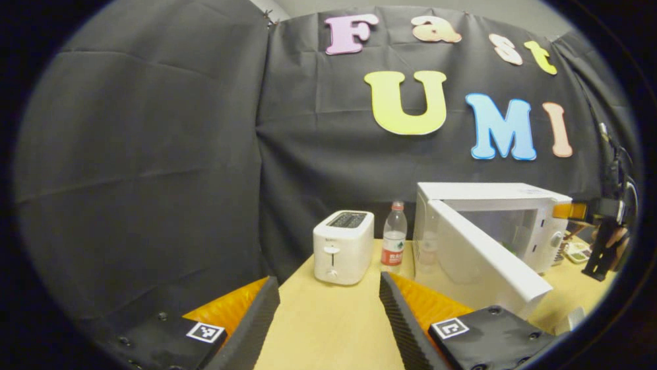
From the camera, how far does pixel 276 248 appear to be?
97.4 centimetres

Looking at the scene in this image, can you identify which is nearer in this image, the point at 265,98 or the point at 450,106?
the point at 450,106

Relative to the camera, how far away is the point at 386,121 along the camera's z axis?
0.770m

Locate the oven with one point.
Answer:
(491, 232)

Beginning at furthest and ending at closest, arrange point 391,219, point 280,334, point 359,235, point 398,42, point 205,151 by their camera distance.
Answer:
point 398,42
point 205,151
point 391,219
point 359,235
point 280,334

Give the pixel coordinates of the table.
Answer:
(326,351)

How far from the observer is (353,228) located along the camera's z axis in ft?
1.661

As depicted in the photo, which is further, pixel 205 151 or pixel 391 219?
pixel 205 151

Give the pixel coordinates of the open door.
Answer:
[485,265]

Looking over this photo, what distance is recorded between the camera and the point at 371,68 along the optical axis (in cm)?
78.8

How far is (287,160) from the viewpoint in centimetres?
87.9

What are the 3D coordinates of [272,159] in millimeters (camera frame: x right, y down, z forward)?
(-244, -126, 895)

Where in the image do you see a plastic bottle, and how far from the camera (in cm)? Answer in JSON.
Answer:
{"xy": [394, 245], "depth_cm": 53.1}

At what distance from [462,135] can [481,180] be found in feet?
0.734

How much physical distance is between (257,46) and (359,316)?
4.386 feet

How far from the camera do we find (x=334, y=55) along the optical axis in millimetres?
836

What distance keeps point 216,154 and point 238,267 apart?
51.9cm

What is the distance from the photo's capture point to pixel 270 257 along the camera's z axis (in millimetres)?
989

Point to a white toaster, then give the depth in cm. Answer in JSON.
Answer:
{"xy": [343, 246], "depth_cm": 47.5}

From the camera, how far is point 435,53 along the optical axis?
69.6 centimetres

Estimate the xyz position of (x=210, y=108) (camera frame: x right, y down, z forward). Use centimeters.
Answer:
(-44.1, -32.7, 65.4)

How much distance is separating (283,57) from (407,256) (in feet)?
3.856
